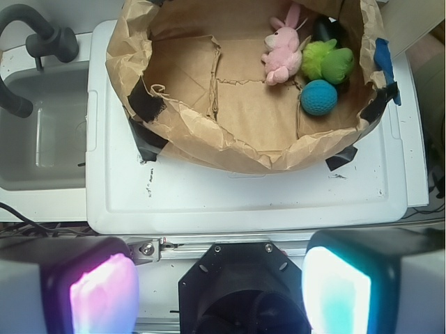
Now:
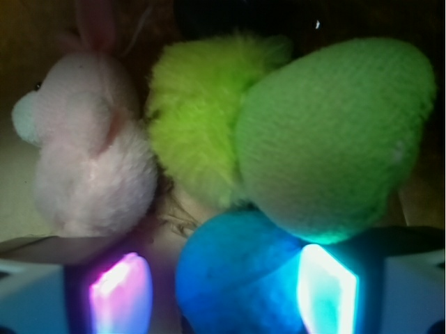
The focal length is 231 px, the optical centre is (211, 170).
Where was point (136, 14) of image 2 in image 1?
[302, 19]
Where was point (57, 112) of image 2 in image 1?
[285, 40]
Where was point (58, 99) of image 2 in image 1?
[285, 37]
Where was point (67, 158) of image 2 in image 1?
[286, 51]
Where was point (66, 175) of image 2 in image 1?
[285, 55]
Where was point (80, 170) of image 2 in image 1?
[289, 55]
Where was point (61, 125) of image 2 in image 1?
[286, 44]
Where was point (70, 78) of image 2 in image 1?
[289, 33]
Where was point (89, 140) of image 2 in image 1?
[293, 49]
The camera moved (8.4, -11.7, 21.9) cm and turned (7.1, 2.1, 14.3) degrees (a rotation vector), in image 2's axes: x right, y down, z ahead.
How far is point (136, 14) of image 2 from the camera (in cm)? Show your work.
Match in image 1: (302, 19)
Lens distortion: too large to triangulate
Depth: about 8.0 cm
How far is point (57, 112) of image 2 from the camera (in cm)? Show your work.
Match in image 1: (285, 40)
Lens distortion: too large to triangulate
Depth: about 6.3 cm
